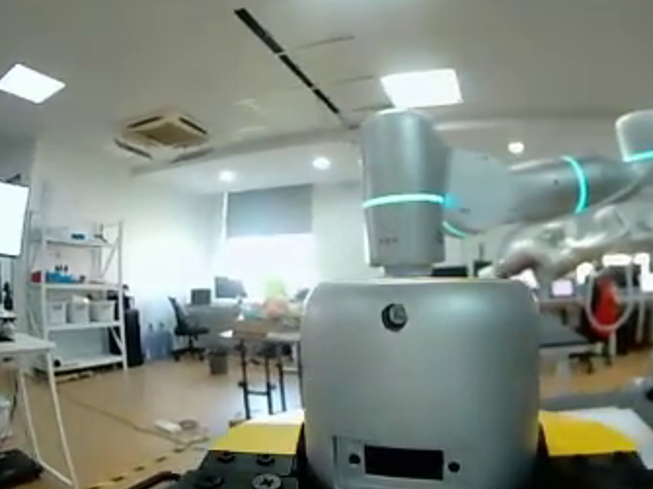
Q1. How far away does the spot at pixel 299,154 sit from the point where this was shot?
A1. 4.74 m

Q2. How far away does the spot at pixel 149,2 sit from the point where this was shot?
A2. 2.07 m

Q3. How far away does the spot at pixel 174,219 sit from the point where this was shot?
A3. 5.66 m

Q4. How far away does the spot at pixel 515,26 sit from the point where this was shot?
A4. 2.23 m

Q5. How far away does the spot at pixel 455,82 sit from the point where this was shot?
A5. 3.09 m

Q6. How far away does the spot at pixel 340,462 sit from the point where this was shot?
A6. 0.08 m

